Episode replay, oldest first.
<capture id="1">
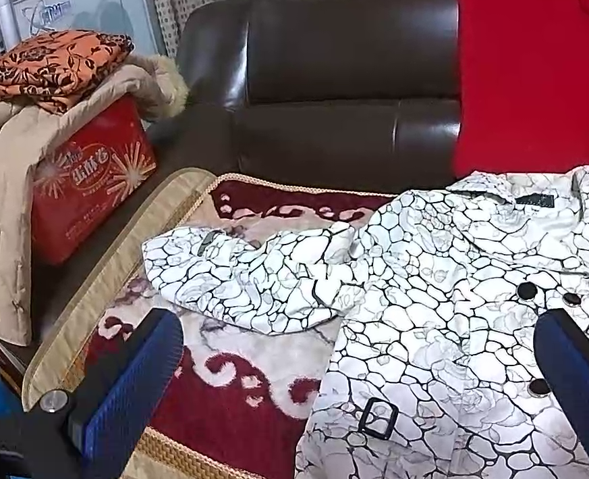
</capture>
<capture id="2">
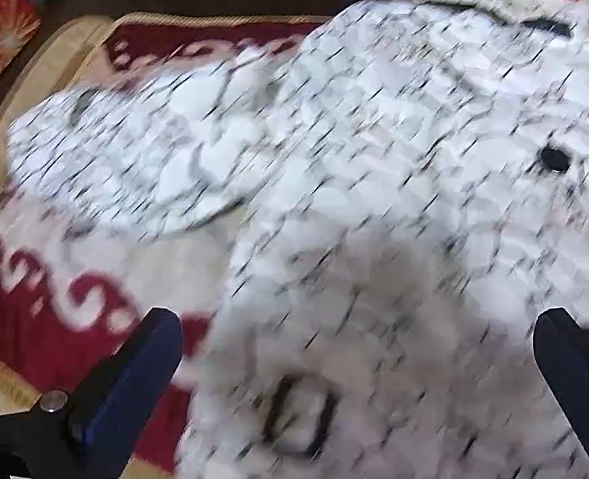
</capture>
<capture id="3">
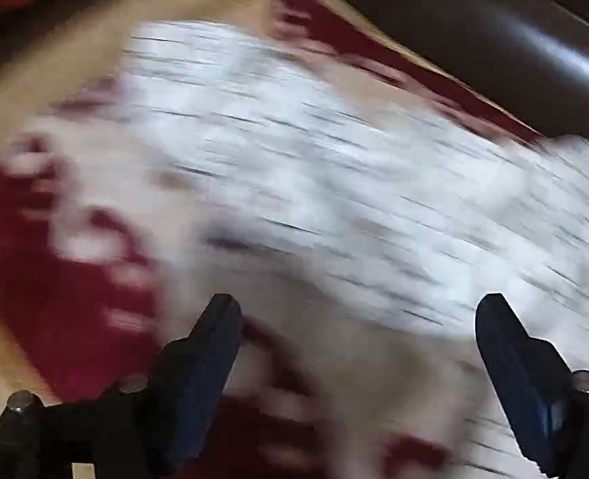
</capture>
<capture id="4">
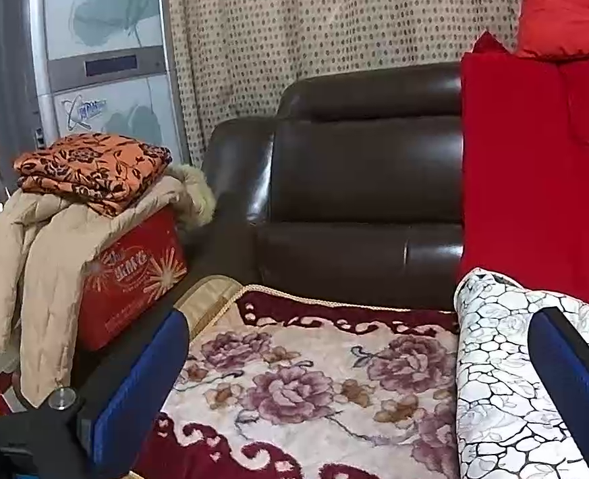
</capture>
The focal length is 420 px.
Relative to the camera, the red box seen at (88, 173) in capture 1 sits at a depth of 25.5 inches.
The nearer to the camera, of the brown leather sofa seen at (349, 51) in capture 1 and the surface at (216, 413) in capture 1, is the surface at (216, 413) in capture 1.
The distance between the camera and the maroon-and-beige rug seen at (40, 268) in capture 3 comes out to 8.8 inches.
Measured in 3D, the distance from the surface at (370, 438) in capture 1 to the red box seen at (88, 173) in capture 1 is 23.4 inches.
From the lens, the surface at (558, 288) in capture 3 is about 8.4 inches away.
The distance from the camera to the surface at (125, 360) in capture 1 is 3.7 inches.
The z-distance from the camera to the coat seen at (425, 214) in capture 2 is 9.9 inches.
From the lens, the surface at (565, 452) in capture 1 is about 10.8 inches away.
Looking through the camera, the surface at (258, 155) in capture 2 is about 10.6 inches away.
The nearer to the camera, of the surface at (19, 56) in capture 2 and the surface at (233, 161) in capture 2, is the surface at (233, 161) in capture 2.
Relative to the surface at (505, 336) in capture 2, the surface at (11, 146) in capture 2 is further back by 7.2 inches.
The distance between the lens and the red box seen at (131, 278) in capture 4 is 28.9 inches.
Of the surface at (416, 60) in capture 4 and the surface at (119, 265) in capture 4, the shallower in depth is the surface at (119, 265) in capture 4.
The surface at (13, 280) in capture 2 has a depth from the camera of 13.1 inches.
